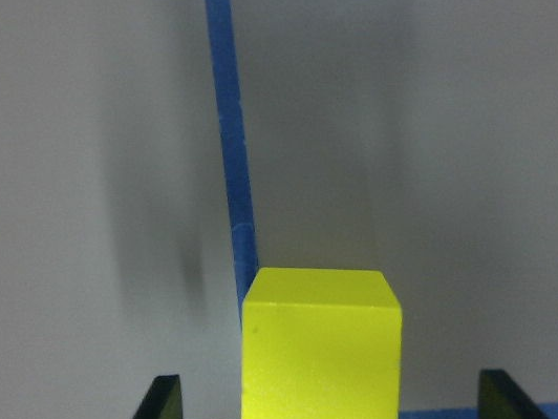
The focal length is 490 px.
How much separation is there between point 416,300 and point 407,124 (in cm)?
7.4

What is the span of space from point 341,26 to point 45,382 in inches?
8.00

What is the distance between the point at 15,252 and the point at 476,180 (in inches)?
7.88

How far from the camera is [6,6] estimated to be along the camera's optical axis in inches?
7.99

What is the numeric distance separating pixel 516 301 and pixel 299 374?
10.3 centimetres

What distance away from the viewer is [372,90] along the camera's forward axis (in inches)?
7.74

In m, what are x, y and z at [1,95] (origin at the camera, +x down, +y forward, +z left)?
(-0.048, 0.209, 0.116)

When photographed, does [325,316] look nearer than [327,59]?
Yes

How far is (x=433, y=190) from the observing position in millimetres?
200

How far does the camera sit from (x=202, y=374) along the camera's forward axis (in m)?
0.22

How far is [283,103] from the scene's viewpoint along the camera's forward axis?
0.658ft

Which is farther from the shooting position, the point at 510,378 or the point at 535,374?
the point at 535,374

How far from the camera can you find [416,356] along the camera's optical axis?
0.21 m

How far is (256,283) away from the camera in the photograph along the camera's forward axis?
0.607ft

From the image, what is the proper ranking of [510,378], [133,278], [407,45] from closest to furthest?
[510,378] → [407,45] → [133,278]

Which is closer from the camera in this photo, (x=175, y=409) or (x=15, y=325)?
(x=175, y=409)

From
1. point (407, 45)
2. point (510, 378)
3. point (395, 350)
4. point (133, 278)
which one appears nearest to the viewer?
point (510, 378)

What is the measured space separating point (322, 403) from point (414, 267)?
72mm

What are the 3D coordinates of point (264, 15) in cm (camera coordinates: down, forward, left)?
(-7.8, 19.6, 0.6)

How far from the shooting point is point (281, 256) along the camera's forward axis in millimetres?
210

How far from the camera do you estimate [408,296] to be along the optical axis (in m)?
0.21

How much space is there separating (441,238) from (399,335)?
58mm

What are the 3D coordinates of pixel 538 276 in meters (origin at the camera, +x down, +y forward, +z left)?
(0.028, 0.202, -0.109)
